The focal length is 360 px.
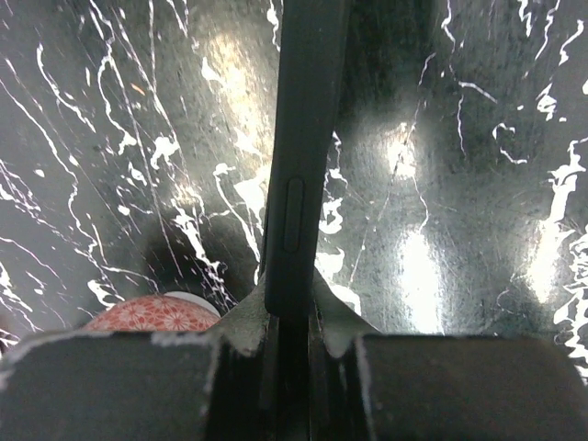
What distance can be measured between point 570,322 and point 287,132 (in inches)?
8.99

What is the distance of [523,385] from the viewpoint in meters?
0.03

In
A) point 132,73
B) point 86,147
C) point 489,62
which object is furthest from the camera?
point 86,147

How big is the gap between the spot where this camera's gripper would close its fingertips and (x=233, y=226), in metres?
0.07

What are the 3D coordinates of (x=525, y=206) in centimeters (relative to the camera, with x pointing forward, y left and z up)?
(16.8, -10.7, 0.9)

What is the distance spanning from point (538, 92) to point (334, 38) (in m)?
0.11

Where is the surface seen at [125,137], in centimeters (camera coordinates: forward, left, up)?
(17.7, 8.5, 4.3)

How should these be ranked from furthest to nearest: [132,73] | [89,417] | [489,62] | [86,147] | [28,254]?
[28,254] → [86,147] → [132,73] → [489,62] → [89,417]

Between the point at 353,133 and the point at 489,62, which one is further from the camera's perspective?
the point at 353,133

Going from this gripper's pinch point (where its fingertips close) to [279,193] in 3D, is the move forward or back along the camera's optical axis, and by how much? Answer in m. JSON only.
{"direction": "back", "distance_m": 0.069}

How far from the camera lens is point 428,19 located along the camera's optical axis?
0.13 meters

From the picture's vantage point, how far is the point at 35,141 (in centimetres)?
18.6

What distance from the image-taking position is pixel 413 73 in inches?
5.42

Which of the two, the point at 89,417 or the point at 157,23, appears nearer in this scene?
the point at 89,417

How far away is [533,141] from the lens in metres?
0.15

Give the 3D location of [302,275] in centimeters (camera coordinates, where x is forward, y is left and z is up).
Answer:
(8.8, -0.1, -1.2)

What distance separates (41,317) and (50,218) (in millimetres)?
131

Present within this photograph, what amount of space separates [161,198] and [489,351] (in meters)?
0.19

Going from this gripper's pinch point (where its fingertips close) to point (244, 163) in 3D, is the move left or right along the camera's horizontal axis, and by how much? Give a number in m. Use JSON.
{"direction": "left", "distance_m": 0.024}

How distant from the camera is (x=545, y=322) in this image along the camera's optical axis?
215mm

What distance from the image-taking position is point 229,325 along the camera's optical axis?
0.08 meters

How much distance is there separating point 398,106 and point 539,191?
78 millimetres

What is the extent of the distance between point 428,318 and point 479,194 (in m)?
0.10

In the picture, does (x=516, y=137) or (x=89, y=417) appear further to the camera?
(x=516, y=137)

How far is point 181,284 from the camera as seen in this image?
24.4cm

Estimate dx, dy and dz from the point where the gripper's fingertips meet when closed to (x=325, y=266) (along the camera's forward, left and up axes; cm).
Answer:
(6.4, -1.8, -0.6)

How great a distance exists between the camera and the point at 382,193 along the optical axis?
0.575ft
